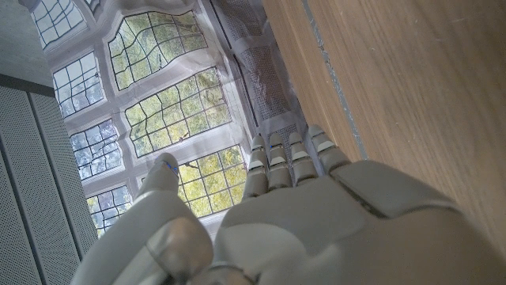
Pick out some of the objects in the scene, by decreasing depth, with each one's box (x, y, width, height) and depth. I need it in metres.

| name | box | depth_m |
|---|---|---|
| grey perforated panel | [30, 93, 67, 163] | 1.254 |
| leaded glass window | [32, 0, 51, 48] | 0.658 |
| leaded glass window | [70, 120, 52, 60] | 0.628 |
| leaded glass window | [53, 52, 51, 66] | 0.626 |
| leaded glass window | [87, 186, 45, 52] | 0.610 |
| grey perforated panel | [214, 0, 48, 40] | 0.558 |
| leaded glass window | [109, 11, 98, 79] | 0.542 |
| leaded glass window | [178, 146, 69, 72] | 0.535 |
| grey perforated panel | [240, 47, 50, 73] | 0.531 |
| leaded glass window | [125, 67, 106, 90] | 0.531 |

